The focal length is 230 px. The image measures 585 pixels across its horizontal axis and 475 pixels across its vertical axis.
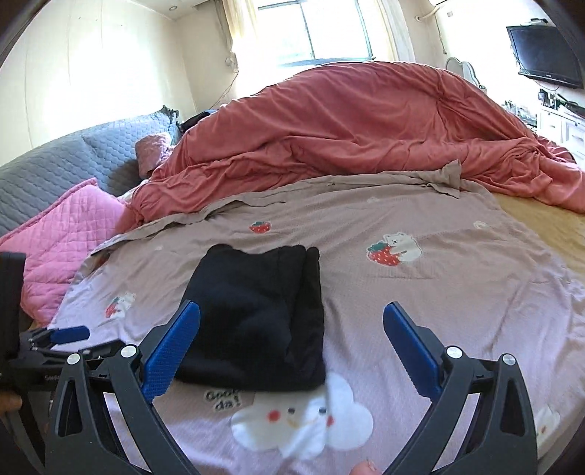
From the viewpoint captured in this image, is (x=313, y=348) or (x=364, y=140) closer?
(x=313, y=348)

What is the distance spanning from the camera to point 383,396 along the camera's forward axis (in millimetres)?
171

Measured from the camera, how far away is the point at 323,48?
2.427 m

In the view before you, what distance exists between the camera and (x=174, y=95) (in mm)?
1992

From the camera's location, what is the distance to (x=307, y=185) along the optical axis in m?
0.620

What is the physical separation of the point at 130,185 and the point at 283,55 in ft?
9.089

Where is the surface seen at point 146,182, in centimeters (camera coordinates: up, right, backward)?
(22.2, -58.8, -76.1)

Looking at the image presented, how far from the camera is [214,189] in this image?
670 millimetres

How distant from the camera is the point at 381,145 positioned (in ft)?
1.979

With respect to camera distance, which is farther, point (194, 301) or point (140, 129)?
point (140, 129)

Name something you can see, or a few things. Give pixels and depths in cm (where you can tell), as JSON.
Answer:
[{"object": "white cabinet", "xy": [564, 126]}, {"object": "rumpled salmon duvet", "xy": [349, 133], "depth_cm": 63.9}, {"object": "grey quilted cover", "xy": [71, 163]}, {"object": "wall TV", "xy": [545, 56]}]

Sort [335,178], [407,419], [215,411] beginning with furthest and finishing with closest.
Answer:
[335,178] → [215,411] → [407,419]

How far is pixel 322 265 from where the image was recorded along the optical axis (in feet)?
1.246

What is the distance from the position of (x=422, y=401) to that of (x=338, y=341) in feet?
0.412

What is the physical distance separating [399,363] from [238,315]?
0.626ft

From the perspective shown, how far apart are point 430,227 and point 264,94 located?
626 mm

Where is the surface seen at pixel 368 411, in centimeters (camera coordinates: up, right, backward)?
(-16.5, 7.2, -16.2)

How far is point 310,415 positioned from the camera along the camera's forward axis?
0.175 m
